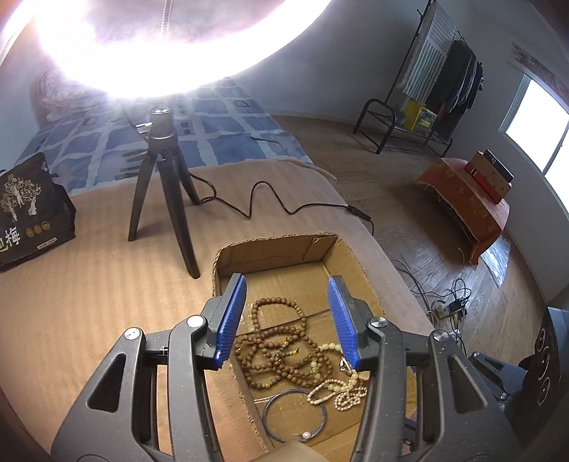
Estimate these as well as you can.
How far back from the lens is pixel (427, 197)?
52.4 inches
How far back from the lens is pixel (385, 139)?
58.1 inches
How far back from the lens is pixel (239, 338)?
8.6 inches
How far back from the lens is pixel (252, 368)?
7.8 inches
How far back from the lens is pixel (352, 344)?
2.7 inches
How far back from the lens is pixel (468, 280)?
34.9 inches
